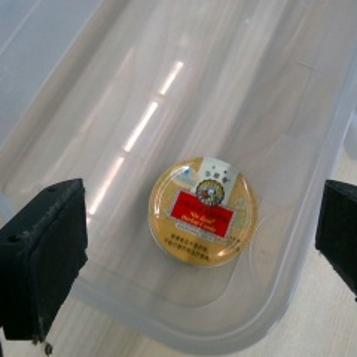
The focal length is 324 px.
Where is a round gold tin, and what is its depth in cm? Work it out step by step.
Position in the image: (201, 208)
Edges: (149, 212), (256, 212)
Apparent size = 256 - 149 = 107 px
Actual size: about 6.8 cm
Depth = focal length * actual size / apparent size = 324 * 6.8 / 107 = 20.6 cm
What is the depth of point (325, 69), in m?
0.271
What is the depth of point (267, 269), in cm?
22.1
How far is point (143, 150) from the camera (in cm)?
24.7
